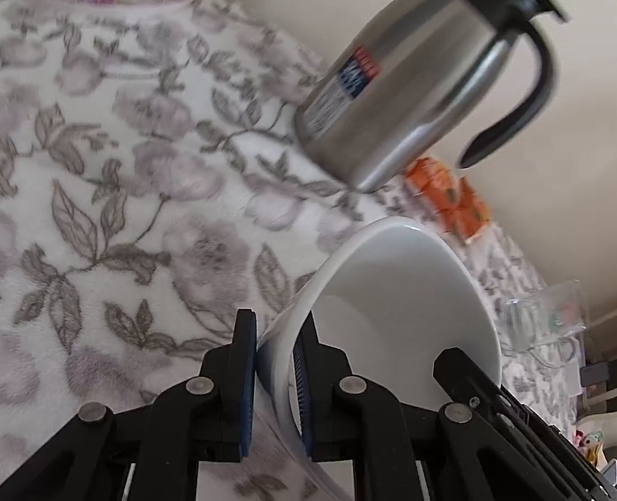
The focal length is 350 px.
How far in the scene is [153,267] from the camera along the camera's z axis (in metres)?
0.205

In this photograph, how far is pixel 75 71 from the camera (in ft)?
0.725

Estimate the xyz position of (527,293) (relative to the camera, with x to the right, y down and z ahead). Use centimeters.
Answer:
(38.1, 7.8, 51.2)

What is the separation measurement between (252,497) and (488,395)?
154mm

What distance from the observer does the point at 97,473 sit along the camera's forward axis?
4.8 centimetres

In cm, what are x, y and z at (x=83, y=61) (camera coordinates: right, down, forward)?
(-20.0, -17.1, 22.9)

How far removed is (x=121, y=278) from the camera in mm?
191

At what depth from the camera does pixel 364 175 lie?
32.8cm

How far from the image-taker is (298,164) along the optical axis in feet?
1.026

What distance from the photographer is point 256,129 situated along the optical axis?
309 mm

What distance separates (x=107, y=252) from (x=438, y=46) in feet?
0.924

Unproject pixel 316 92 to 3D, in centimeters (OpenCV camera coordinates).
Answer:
(1.1, -15.4, 31.2)

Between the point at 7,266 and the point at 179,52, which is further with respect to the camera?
the point at 179,52

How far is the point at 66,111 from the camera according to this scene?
20.5cm

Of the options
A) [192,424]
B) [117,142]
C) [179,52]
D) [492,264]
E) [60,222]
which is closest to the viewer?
[192,424]

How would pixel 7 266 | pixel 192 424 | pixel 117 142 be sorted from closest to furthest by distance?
pixel 192 424, pixel 7 266, pixel 117 142

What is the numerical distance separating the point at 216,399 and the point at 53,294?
155 millimetres

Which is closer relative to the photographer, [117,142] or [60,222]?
[60,222]

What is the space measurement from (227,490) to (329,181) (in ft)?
0.887

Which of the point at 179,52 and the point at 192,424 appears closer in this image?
the point at 192,424

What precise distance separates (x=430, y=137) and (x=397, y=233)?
0.202 metres

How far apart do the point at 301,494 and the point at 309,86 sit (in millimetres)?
417

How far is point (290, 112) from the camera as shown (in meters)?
0.347
